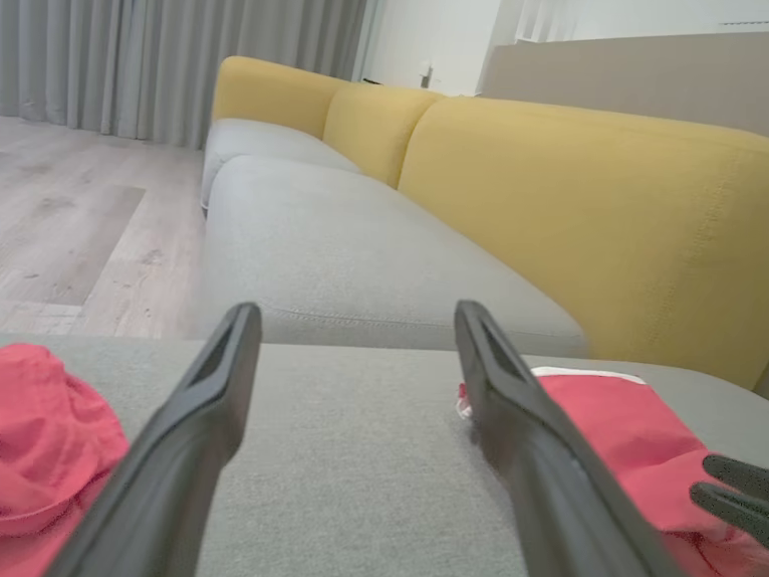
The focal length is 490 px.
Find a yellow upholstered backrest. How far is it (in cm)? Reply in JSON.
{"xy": [660, 219], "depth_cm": 73.2}
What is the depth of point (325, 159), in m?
1.835
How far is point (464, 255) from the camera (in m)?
0.918
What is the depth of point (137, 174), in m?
2.387
